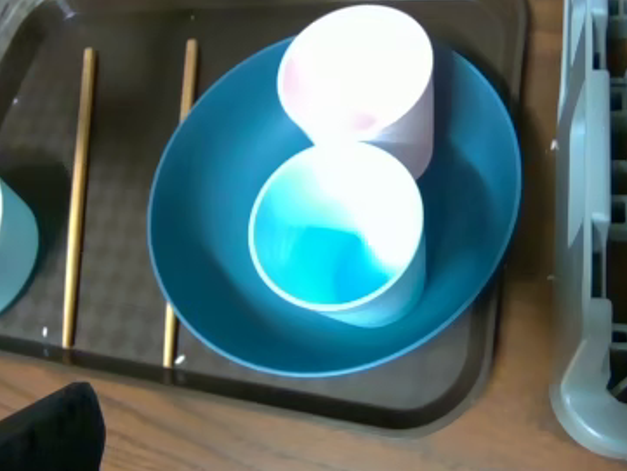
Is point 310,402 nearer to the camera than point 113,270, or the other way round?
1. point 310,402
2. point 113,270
1
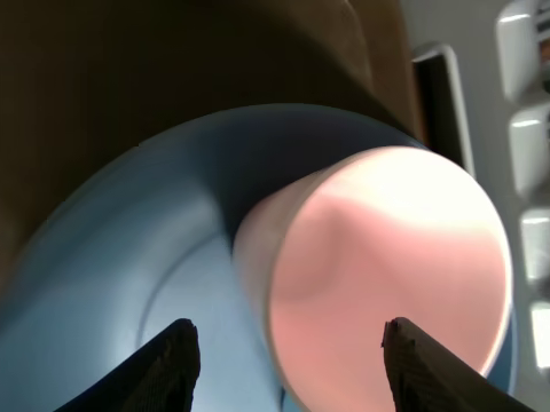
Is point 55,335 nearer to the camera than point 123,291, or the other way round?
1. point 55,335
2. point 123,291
1
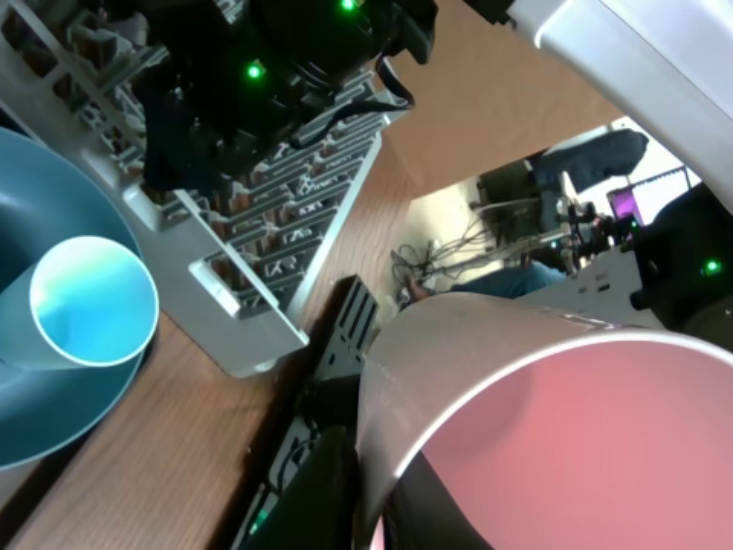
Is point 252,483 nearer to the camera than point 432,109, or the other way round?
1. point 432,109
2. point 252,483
2
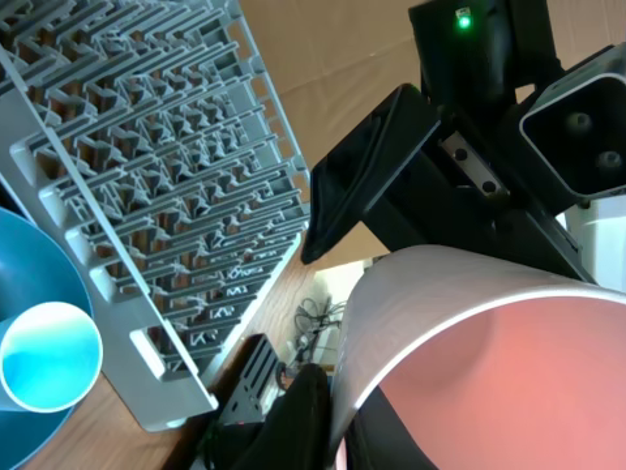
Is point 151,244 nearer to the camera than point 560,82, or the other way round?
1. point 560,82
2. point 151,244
1
